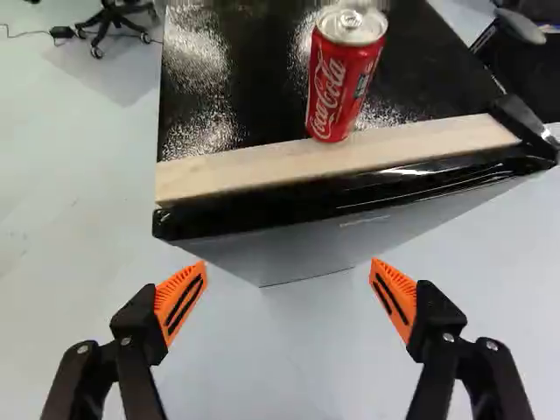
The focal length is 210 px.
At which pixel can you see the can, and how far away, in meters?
(346, 80), 0.170 meters

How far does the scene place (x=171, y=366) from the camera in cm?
81.1

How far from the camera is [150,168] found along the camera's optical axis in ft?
3.807

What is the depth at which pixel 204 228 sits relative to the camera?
209 mm

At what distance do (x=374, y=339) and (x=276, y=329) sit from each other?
0.409 m

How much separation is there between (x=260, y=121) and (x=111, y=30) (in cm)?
248.4

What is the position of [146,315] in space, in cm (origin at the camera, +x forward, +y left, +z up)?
(11.3, 7.7, -5.3)

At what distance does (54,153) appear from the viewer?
1194mm

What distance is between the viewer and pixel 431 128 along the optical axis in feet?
0.823

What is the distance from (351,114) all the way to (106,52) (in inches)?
91.05

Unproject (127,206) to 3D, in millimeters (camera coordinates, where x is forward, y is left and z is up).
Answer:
(1069, 827, 60)

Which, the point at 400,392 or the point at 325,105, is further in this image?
the point at 400,392

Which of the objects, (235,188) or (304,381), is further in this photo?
(304,381)

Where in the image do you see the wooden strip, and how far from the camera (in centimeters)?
(235, 171), 22.3 centimeters

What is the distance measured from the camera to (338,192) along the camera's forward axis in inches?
8.86

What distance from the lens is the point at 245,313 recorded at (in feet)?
2.907

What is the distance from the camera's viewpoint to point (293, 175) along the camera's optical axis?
22.3 cm

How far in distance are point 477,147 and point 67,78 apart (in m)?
2.366

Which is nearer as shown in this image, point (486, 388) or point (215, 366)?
point (486, 388)
